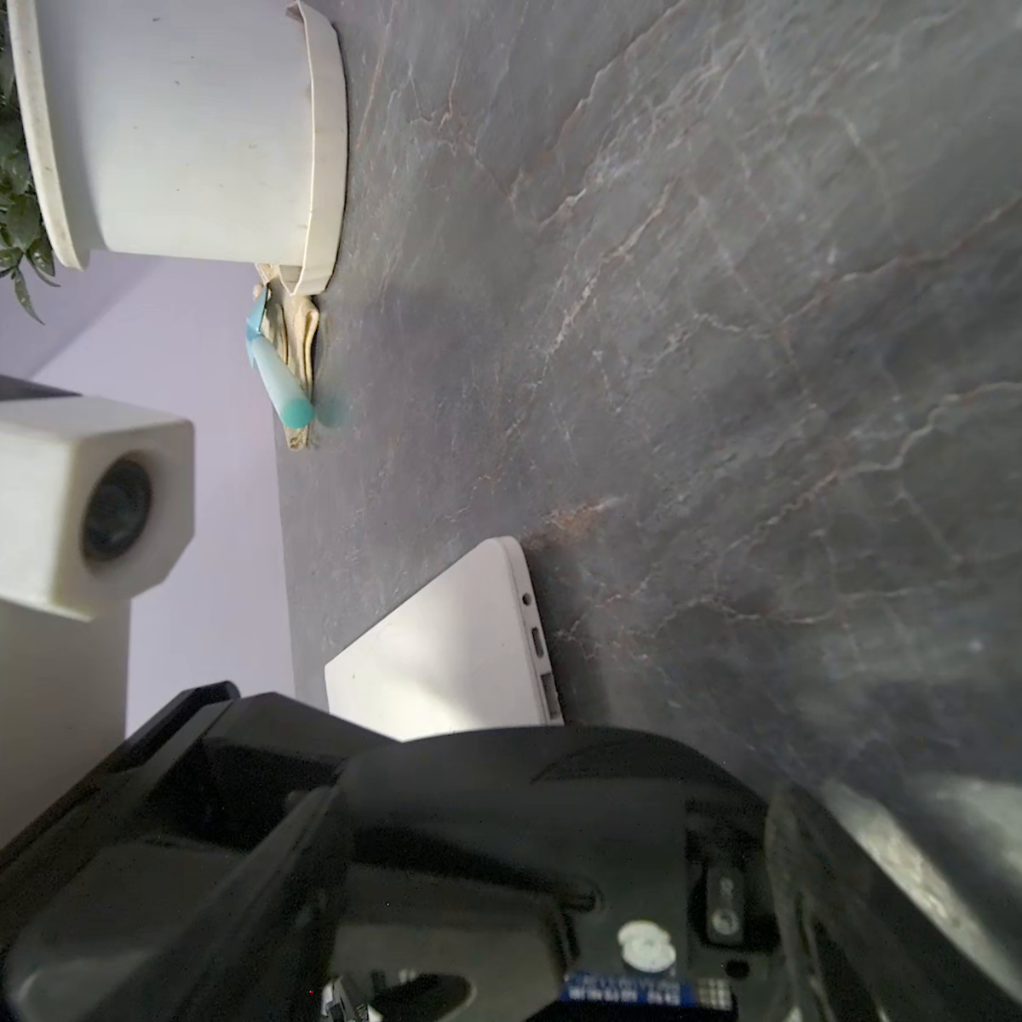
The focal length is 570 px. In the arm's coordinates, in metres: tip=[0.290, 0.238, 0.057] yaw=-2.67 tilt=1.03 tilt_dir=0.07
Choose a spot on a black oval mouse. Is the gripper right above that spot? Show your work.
Black oval mouse: pixel (574, 798)
Going straight down, the gripper lands at: (559, 823)
Gap right in the picture: about 0.001 m
Gap up in the picture: about 0.004 m
Picture right, in the arm's axes = (cos(yaw), sin(yaw)) = (cos(-2.67), sin(-2.67)) = (-0.891, -0.454)
Picture up, in the arm's axes = (-sin(yaw), cos(yaw)) = (0.454, -0.891)
Move = gap right * picture right + gap up * picture up = 0.001 * (-0.891, -0.454) + 0.004 * (0.454, -0.891) = (0.001, -0.004) m
Target = tip + move = (0.290, 0.238) + (0.001, -0.004) = (0.291, 0.234) m
Length of the move = sqrt(0.001^2 + (-0.004)^2) = 0.004 m
Lined up (within 0.02 m)? 0.004 < 0.02, so yes
